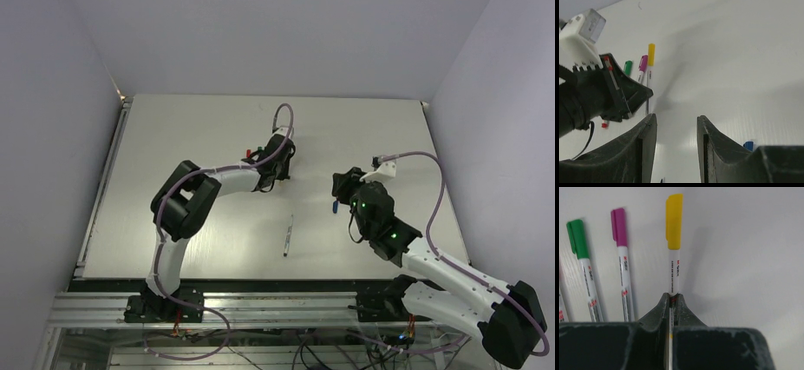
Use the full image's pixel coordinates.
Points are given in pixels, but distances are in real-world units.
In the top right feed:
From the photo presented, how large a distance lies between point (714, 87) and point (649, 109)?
132 millimetres

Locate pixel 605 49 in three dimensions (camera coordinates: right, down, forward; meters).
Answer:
(-0.199, -0.112, 0.549)

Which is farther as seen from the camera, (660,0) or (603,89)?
(660,0)

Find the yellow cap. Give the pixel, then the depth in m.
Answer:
(650,53), 0.468 m

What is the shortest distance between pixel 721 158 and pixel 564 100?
23.1 cm

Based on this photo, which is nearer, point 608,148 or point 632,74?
point 608,148

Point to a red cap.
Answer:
(605,124)

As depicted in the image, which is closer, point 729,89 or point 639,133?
point 639,133

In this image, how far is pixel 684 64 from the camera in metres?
0.41

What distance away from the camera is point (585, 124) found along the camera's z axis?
0.896 ft

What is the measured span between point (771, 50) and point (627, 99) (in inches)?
9.93

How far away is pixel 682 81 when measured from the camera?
1.304 feet

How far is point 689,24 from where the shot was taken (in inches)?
18.05

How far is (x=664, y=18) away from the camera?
50.2 cm

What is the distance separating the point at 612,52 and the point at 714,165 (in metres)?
0.51

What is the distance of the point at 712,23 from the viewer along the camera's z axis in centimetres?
43.1

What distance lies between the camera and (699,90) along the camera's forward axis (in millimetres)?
374

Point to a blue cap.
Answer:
(748, 146)

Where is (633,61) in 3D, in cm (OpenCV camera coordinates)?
(-11.0, -6.9, 48.2)

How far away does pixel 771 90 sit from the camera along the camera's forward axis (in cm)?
31.9
